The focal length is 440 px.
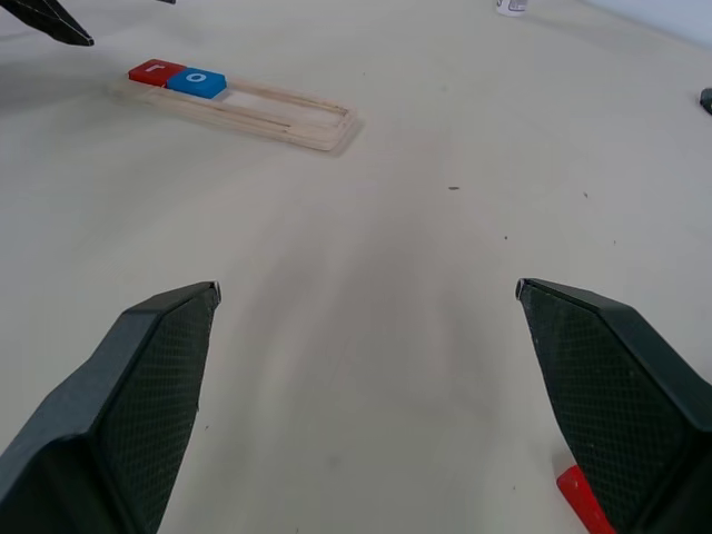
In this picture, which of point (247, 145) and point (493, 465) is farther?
point (247, 145)

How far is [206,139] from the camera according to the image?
250 millimetres

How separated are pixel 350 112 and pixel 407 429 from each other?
0.214 m

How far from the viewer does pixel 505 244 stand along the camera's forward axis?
20.8 centimetres

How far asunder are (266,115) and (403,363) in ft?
0.610

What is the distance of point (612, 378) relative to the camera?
69 millimetres

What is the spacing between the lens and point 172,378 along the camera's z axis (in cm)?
7.5

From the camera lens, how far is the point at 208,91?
27.4 cm

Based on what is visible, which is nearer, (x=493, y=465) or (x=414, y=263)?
(x=493, y=465)

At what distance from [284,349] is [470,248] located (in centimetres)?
10.0

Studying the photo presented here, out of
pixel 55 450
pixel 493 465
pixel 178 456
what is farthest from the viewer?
pixel 493 465

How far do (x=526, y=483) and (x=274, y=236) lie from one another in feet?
0.441

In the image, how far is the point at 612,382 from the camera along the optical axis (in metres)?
0.069

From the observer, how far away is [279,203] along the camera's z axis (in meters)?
0.214

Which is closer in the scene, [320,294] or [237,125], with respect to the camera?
[320,294]

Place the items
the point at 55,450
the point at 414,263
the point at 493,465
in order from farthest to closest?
the point at 414,263 > the point at 493,465 > the point at 55,450

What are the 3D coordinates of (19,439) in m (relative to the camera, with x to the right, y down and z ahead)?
(-0.041, 0.022, 0.054)

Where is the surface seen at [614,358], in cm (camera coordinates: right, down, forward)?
(4.2, 1.5, 6.9)

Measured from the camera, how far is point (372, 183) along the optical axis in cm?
23.5

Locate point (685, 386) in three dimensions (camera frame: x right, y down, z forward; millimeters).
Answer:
(46, 17, 60)

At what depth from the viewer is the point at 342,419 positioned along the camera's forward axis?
138mm

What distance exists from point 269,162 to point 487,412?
0.168 meters
